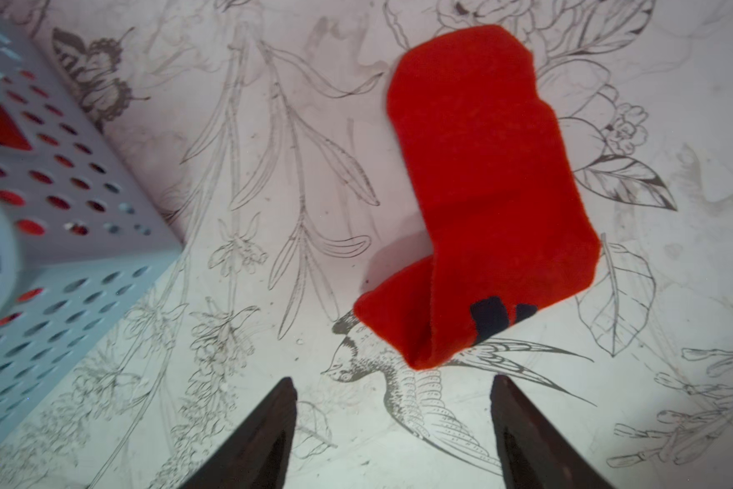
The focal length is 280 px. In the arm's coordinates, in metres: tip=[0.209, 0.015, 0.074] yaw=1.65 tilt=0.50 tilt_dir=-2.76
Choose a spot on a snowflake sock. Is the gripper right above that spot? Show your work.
Snowflake sock: at (515, 241)
Going straight down, the gripper lands at: (406, 354)
Offset right in the image ≈ 0.049 m
Offset up in the image ≈ 0.049 m
Image right, in the arm's axes = (cos(yaw), sin(yaw)) = (cos(1.65), sin(1.65)) = (-0.079, 0.997)
Image up, in the arm's axes = (-sin(yaw), cos(yaw)) = (-0.997, -0.079)
Move = offset right × image right + offset up × image up = 0.049 × (-0.079, 0.997) + 0.049 × (-0.997, -0.079) = (-0.053, 0.045) m
Target = tip + move = (0.209, 0.015) + (-0.053, 0.045) = (0.156, 0.060) m
Length of the move = √((-0.053)² + 0.045²) = 0.070 m
Lined up (within 0.02 m)? 0.070 ≥ 0.02, so no
